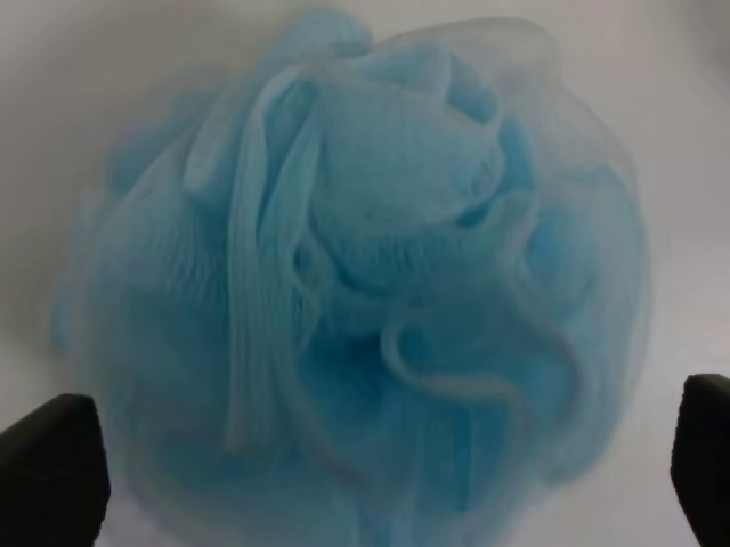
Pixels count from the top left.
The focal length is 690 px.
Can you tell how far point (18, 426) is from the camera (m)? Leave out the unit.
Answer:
0.104
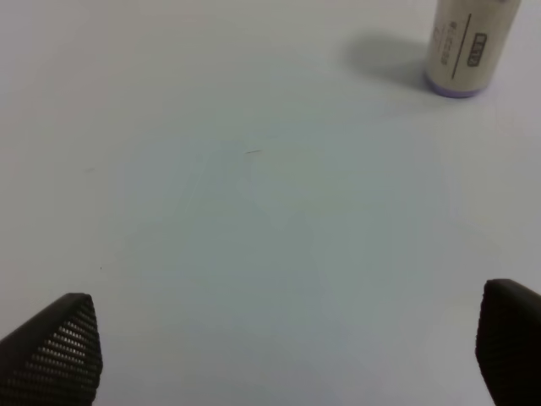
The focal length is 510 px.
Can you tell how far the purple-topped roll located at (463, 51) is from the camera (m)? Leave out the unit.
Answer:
0.442
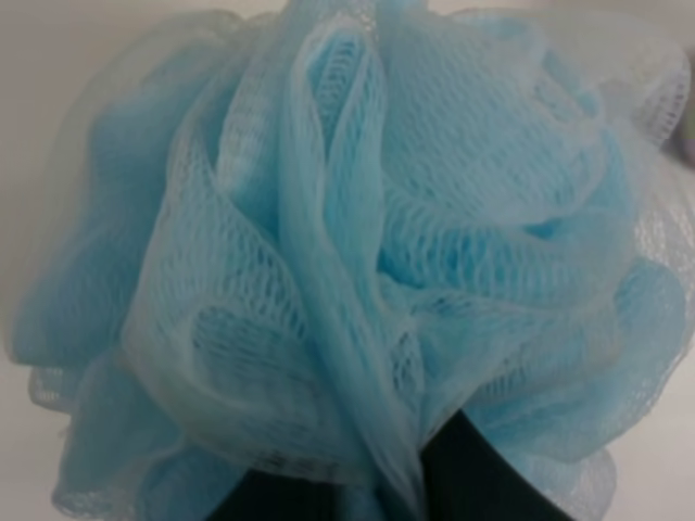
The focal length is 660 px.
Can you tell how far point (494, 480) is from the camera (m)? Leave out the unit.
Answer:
0.085
